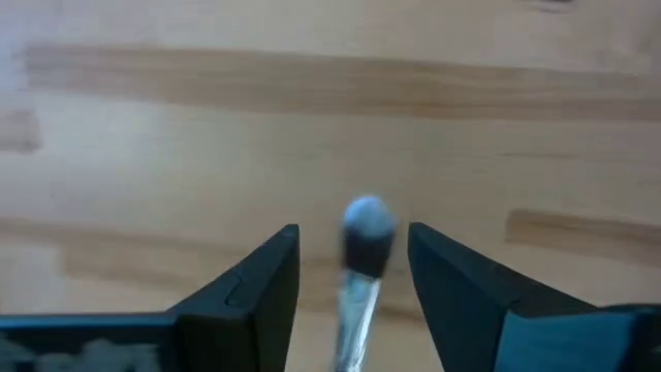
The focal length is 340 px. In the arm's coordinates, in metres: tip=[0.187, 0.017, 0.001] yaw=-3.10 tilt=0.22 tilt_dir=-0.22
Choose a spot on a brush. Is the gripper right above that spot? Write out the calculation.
Brush: at (359, 271)
Spot straight below the gripper: (369, 214)
Offset right in the picture ≈ -0.002 m
Offset up in the picture ≈ -0.026 m
Picture right, in the arm's axes = (cos(yaw), sin(yaw)) = (cos(-3.10), sin(-3.10)) = (-0.999, -0.042)
Picture up, in the arm's axes = (-sin(yaw), cos(yaw)) = (0.042, -0.999)
Move = offset right × picture right + offset up × picture up = -0.002 × (-0.999, -0.042) + (-0.026) × (0.042, -0.999) = (0.001, 0.026) m
New position = tip + move = (0.187, 0.017) + (0.001, 0.026) = (0.188, 0.043) m
Distance to move = √(0.001² + 0.026²) = 0.026 m
Lined up (within 0.02 m)? 0.026 ≥ 0.02, so no
